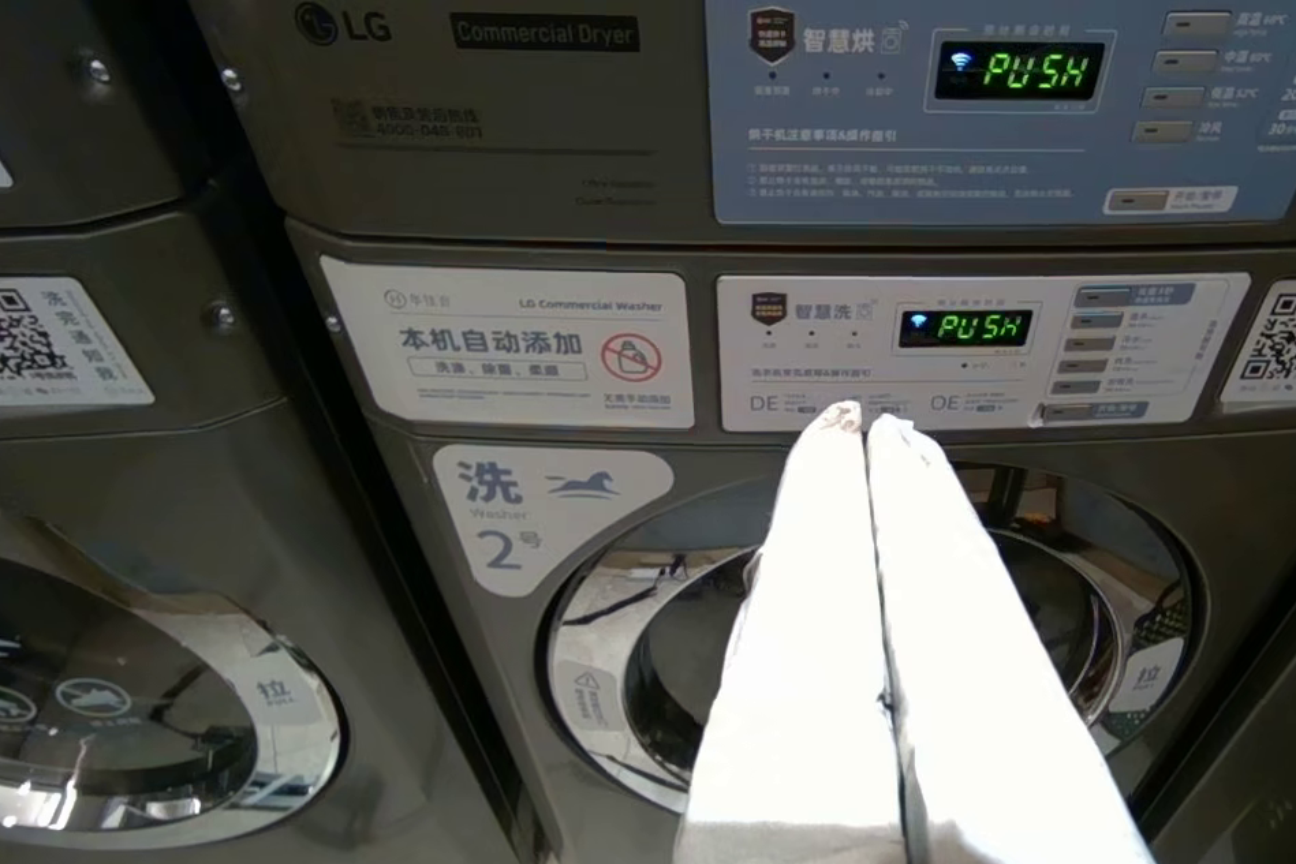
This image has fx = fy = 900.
Please estimate the real-world length of the instruction label at column 492, row 346, taking its longest visible dimension. Measure in cm. 18.3
How far does the camera sit from the dryer drum at column 656, row 595? Measure in cm. 64.9
